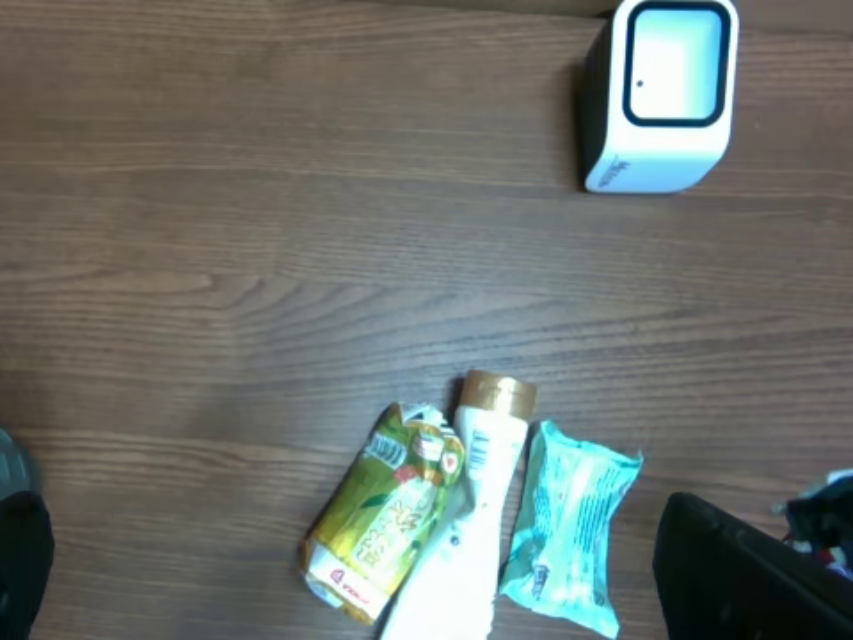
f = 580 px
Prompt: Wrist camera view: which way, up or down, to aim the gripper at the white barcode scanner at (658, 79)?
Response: Up.

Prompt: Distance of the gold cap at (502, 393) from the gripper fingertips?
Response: About 29.8 cm.

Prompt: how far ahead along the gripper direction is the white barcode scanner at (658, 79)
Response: About 36.6 cm.

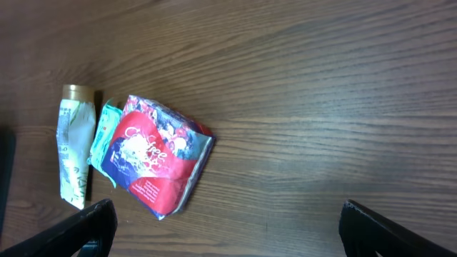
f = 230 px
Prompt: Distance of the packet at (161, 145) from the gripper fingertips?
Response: About 20.7 cm.

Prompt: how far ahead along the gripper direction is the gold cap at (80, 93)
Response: About 29.9 cm.

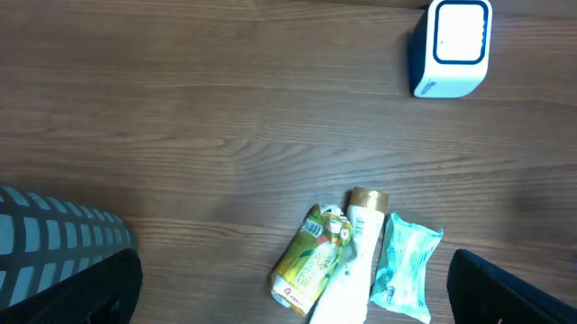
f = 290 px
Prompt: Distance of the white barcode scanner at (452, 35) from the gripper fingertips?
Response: About 43.0 cm.

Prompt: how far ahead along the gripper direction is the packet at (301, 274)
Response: About 19.1 cm.

